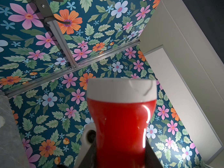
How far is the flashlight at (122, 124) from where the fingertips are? 0.040m.
